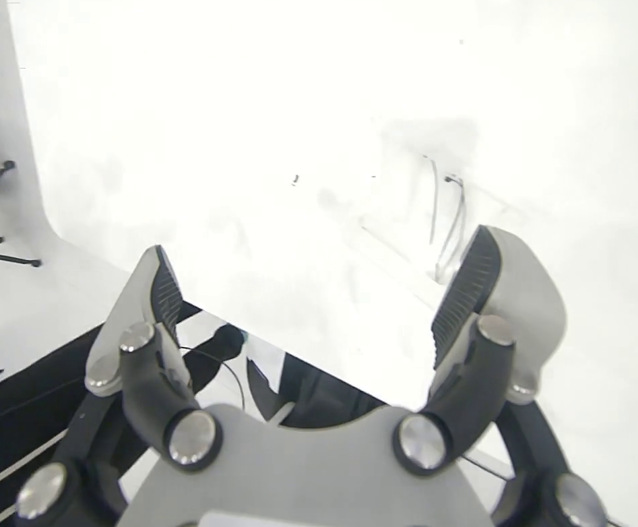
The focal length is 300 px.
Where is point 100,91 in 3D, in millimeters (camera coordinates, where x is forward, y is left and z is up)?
(346, 278, 218)

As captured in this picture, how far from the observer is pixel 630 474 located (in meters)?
0.264

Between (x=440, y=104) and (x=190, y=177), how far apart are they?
273mm

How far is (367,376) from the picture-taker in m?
0.339

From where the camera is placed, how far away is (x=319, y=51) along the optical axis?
22.9cm

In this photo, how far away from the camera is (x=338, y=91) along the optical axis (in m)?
0.236

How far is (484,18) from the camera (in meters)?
0.183

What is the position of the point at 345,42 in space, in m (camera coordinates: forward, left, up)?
(0.219, -0.021, 0.177)

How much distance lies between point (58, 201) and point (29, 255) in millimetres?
2271

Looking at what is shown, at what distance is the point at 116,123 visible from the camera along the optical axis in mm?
356

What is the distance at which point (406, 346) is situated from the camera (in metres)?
0.305

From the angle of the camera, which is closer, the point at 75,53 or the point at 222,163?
the point at 222,163

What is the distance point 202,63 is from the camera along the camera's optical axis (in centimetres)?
27.6

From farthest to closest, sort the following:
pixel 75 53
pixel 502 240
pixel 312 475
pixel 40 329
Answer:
pixel 40 329
pixel 75 53
pixel 502 240
pixel 312 475

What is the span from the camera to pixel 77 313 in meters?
2.058

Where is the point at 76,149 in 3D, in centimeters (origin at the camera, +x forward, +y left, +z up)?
(40.6, 35.3, 16.7)

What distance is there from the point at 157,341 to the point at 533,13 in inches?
10.50

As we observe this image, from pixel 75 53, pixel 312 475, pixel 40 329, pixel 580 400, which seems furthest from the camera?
pixel 40 329

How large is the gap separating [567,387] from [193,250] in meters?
0.394

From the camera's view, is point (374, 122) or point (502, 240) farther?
point (374, 122)

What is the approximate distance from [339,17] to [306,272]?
9.06 inches

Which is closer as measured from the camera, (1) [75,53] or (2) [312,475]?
(2) [312,475]

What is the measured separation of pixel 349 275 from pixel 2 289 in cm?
342.2
